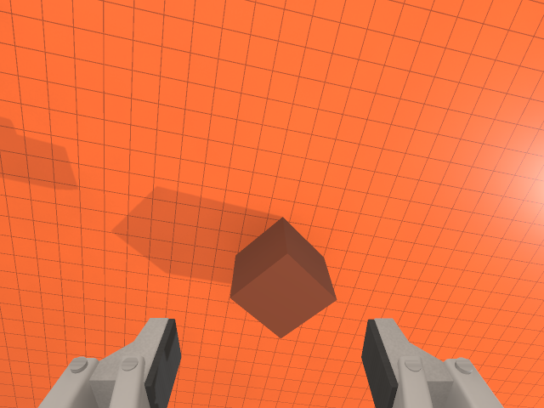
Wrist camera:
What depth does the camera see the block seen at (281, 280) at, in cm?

It's 15.7 cm away.

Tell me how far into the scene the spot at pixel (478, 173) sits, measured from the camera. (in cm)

The spot at pixel (478, 173) sits about 17.8 cm away.

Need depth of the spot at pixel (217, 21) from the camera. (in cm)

14.4 cm.

